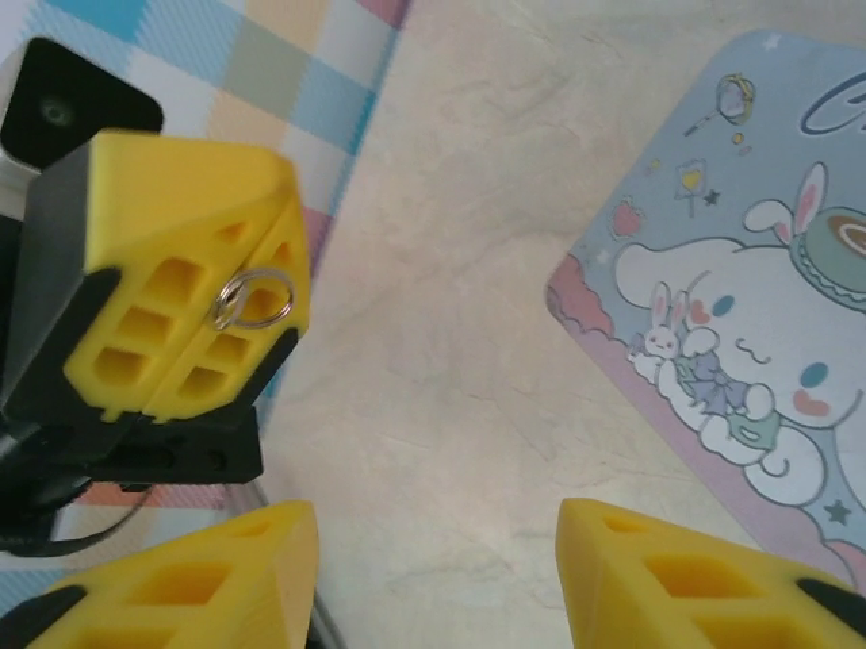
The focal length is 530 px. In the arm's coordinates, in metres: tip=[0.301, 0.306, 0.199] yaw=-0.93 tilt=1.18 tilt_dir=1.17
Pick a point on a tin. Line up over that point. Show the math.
Tin: at (758, 311)
Spot straight below the gripper: (817, 559)
Offset right in the picture ≈ 0.028 m, after correcting for the viewing angle (in raw pixels, the point is left of the landing spot)
Offset up in the picture ≈ 0.068 m
Picture right, in the arm's axes = (cos(yaw), sin(yaw)) = (cos(-0.93), sin(-0.93)) = (0.598, -0.802)
Picture up, in the arm's axes = (-sin(yaw), cos(yaw)) = (0.802, 0.598)
Move = offset right * picture right + offset up * picture up = 0.028 * (0.598, -0.802) + 0.068 * (0.802, 0.598) = (0.071, 0.018) m
New position = tip + move = (0.301, 0.306) + (0.071, 0.018) = (0.372, 0.324) m
Length of the move = sqrt(0.071^2 + 0.018^2) = 0.073 m
Lined up before moving (within 0.02 m)? 0.073 >= 0.02, so no
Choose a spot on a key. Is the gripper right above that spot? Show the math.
Key: at (253, 298)
Spot straight below the gripper: (817, 559)
Offset right in the picture ≈ -0.028 m
Offset up in the picture ≈ 0.048 m
Picture right, in the arm's axes = (cos(yaw), sin(yaw)) = (cos(-0.93), sin(-0.93)) = (0.598, -0.802)
Picture up, in the arm's axes = (-sin(yaw), cos(yaw)) = (0.802, 0.598)
Move = offset right * picture right + offset up * picture up = -0.028 * (0.598, -0.802) + 0.048 * (0.802, 0.598) = (0.022, 0.051) m
New position = tip + move = (0.301, 0.306) + (0.022, 0.051) = (0.323, 0.357) m
Length of the move = sqrt(0.022^2 + 0.051^2) = 0.056 m
Lined up (within 0.02 m)? 0.056 >= 0.02, so no
